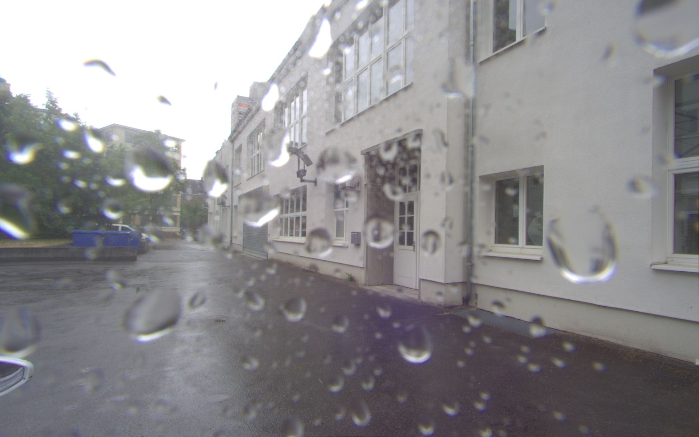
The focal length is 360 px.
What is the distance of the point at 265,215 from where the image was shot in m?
19.4

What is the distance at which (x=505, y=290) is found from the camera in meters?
6.39

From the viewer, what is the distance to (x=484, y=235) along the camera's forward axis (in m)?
6.99

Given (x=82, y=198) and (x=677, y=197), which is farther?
(x=82, y=198)

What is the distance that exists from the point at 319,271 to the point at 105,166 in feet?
57.6

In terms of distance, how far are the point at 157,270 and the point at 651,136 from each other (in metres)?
13.7

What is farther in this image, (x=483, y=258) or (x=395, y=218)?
(x=395, y=218)

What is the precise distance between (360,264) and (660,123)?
22.4ft

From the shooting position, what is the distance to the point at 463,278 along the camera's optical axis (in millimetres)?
7130

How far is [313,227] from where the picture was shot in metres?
13.1

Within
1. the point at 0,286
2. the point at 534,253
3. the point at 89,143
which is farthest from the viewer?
the point at 89,143

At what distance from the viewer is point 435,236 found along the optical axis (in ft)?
23.7

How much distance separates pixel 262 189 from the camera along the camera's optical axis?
18.6 meters

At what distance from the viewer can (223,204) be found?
3126 centimetres

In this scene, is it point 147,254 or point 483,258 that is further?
point 147,254

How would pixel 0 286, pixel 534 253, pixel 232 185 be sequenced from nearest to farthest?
pixel 534 253 < pixel 0 286 < pixel 232 185

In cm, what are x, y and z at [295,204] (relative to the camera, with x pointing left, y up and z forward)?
(243, 88, 1588)

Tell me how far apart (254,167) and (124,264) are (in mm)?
10432

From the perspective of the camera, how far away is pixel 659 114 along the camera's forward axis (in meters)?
4.54

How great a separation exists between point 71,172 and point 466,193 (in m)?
23.0

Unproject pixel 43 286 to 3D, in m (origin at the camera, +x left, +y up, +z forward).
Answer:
(7.89, -1.53, 9.20)

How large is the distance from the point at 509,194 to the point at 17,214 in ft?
81.9

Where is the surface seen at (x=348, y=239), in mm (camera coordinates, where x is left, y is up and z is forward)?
(38, -412, 10826)
